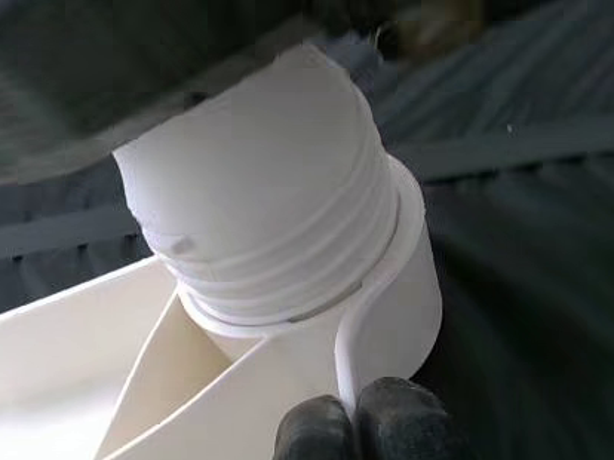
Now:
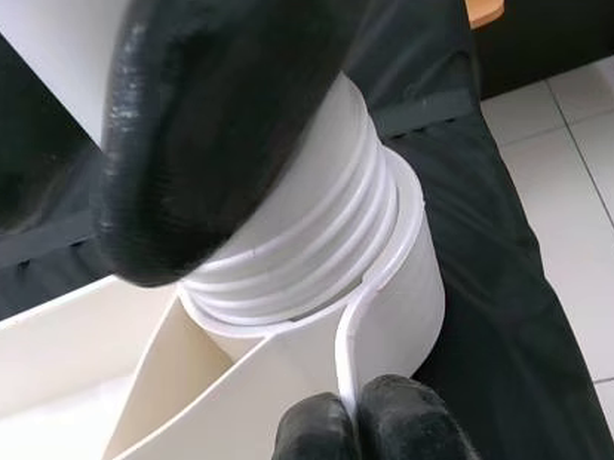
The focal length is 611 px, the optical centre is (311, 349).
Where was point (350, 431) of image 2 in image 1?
on the gripper
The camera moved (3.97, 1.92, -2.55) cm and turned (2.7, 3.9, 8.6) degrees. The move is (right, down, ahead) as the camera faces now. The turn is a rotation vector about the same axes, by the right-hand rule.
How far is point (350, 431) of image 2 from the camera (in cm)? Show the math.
Same point in image 1: it moves with the camera, so can't triangulate
Depth by eye ≈ 7.8 cm
